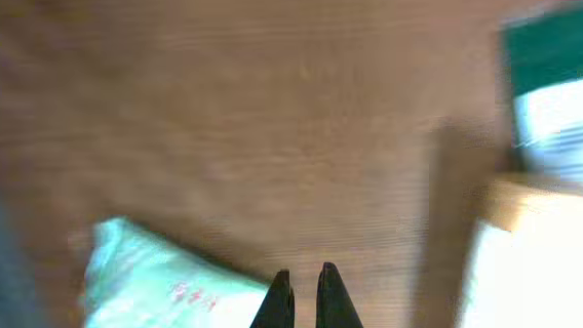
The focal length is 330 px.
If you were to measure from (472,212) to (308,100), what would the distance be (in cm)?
12.1

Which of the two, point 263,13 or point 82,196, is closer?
point 263,13

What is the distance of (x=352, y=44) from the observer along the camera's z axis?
0.625ft

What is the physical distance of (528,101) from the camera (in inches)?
7.13

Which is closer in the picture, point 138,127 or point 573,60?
point 573,60

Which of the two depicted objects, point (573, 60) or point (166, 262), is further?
point (166, 262)

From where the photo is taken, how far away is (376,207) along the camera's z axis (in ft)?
0.68

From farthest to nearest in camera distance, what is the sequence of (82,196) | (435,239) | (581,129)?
(82,196) > (435,239) > (581,129)

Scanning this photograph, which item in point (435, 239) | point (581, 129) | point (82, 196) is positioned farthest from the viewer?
point (82, 196)

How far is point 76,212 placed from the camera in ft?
0.76

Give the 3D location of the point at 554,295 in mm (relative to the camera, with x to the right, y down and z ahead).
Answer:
(149, 75, 182)

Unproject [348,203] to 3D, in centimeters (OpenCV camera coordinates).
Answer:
(3.6, 2.5, 20.9)

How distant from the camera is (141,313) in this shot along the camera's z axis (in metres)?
0.23

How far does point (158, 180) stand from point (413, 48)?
177 millimetres

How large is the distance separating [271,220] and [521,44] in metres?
0.18

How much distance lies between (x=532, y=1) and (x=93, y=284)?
32.8cm

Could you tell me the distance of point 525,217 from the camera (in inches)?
6.22

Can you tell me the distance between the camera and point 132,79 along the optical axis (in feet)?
0.69

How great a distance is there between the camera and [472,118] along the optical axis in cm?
19.0

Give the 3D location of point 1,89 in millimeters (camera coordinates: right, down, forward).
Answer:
(-190, -49, 221)

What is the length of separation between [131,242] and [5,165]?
104 mm

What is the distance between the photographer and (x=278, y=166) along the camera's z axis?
20.9 cm

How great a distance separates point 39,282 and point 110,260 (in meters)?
0.07
